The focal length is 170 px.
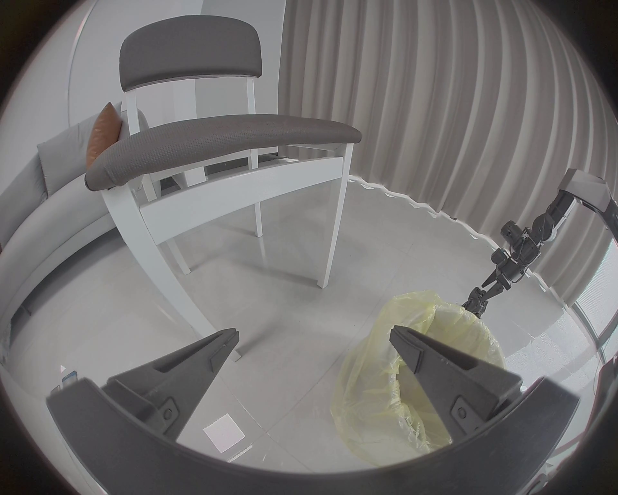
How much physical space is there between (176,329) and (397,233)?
37.27 inches

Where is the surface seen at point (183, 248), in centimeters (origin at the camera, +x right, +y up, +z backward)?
(-51.9, -0.5, -59.5)

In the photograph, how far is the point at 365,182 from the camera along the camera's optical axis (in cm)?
127.6

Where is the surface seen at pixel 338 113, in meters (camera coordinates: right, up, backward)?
(0.235, 1.081, -1.121)

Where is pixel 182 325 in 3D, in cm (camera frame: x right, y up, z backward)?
(-35.6, -21.8, -37.6)

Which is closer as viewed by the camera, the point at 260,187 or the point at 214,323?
the point at 260,187

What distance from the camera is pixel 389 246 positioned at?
686 mm

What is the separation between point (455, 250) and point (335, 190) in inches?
32.53

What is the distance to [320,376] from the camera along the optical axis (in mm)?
324

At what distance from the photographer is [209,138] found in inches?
4.07

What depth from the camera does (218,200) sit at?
153 mm

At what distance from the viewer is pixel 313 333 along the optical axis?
0.403 m

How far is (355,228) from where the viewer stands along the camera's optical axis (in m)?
0.774

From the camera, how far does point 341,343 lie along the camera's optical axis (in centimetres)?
38.6

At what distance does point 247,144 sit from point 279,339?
0.411 metres

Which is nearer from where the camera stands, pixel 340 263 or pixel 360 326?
pixel 360 326

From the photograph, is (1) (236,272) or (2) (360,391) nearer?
(2) (360,391)

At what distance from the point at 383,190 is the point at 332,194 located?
1.075 metres

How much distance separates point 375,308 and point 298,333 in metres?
0.239

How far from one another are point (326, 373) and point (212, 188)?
415mm

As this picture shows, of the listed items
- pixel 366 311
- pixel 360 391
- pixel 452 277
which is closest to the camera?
pixel 360 391

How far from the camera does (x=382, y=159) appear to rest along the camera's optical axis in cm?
110.6

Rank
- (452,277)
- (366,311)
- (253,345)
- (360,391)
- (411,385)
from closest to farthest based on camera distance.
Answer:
(360,391), (411,385), (253,345), (366,311), (452,277)
